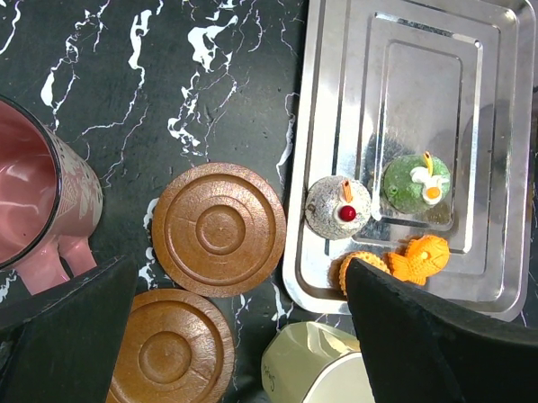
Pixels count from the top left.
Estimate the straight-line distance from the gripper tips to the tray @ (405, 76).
293 mm
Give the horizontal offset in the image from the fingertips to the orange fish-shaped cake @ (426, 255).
right 166 mm
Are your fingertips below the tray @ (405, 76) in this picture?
yes
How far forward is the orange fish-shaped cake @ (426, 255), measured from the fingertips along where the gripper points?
97 mm
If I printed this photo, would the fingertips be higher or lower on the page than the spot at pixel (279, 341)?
higher
